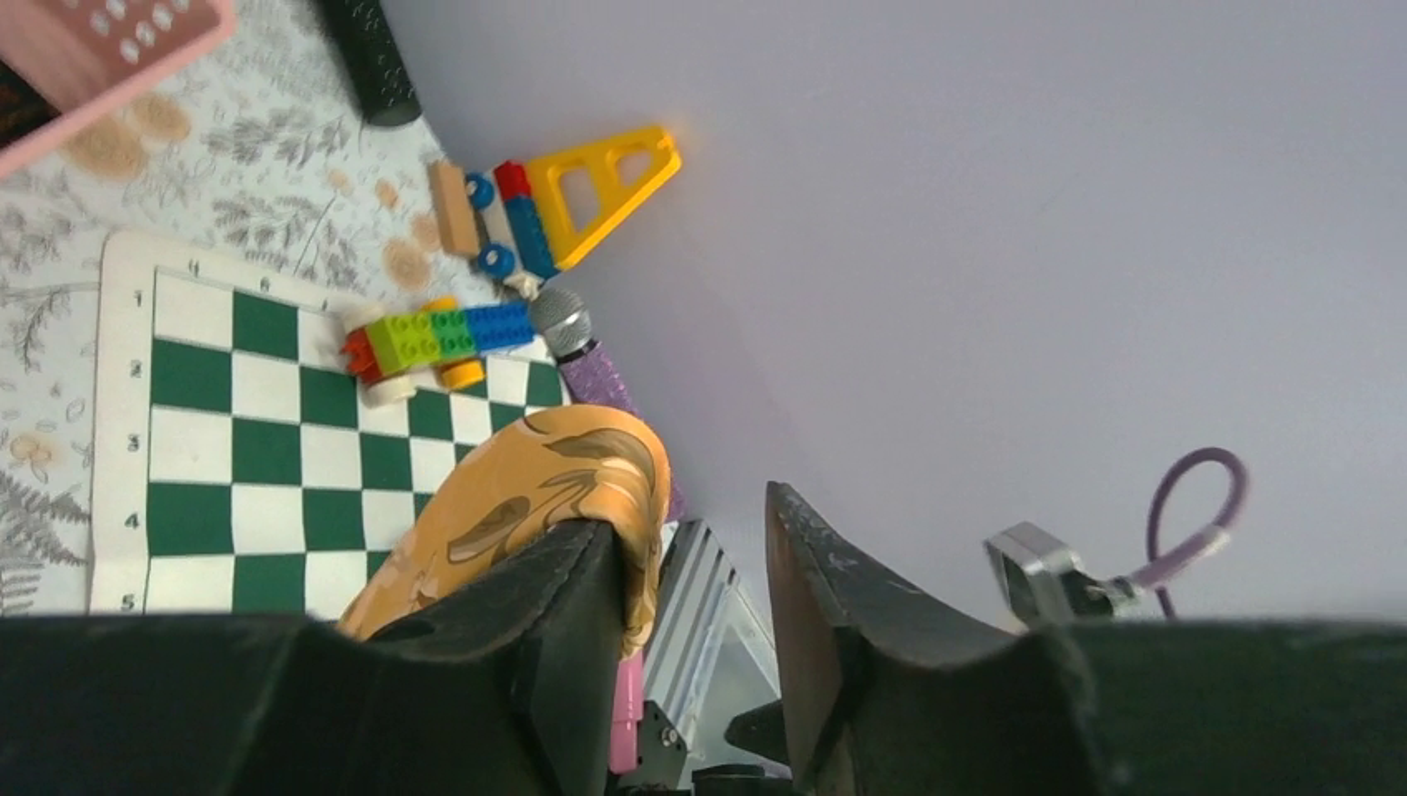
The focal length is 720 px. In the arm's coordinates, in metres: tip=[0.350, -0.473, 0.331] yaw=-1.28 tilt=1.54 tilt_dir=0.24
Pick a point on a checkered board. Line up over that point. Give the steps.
Checkered board: at (266, 481)
Where the gripper would land: (45, 700)
Offset right in the picture ~ 0.042 m
Offset up in the picture ~ 0.121 m
Picture right, in the arm's axes = (cos(yaw), sin(yaw)) = (cos(-1.28), sin(-1.28)) = (0.287, -0.958)
Picture up, in the arm's axes = (-sin(yaw), cos(yaw)) = (0.958, 0.287)
Move = offset right * picture right + offset up * picture up = 0.042 * (0.287, -0.958) + 0.121 * (0.958, 0.287) = (0.128, -0.006) m
Goal = tip + move = (0.350, -0.473) + (0.128, -0.006) = (0.478, -0.479) m
Length of the move = sqrt(0.128**2 + (-0.006)**2) = 0.128 m
Lined up already (within 0.02 m)? 0.128 >= 0.02, so no
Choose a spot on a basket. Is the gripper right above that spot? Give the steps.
Basket: at (90, 50)
Where the gripper would land: (45, 700)
Offset right in the picture ~ -0.125 m, after correcting for the viewing angle (in raw pixels, the point is right of the landing spot)
Offset up in the picture ~ 0.280 m
Picture right, in the arm's axes = (cos(yaw), sin(yaw)) = (cos(-1.28), sin(-1.28)) = (0.287, -0.958)
Picture up, in the arm's axes = (-sin(yaw), cos(yaw)) = (0.958, 0.287)
Move = offset right * picture right + offset up * picture up = -0.125 * (0.287, -0.958) + 0.280 * (0.958, 0.287) = (0.232, 0.200) m
Goal = tip + move = (0.350, -0.473) + (0.232, 0.200) = (0.582, -0.273) m
Length of the move = sqrt(0.232**2 + 0.200**2) = 0.306 m
Lined up (within 0.02 m)? 0.306 >= 0.02, so no
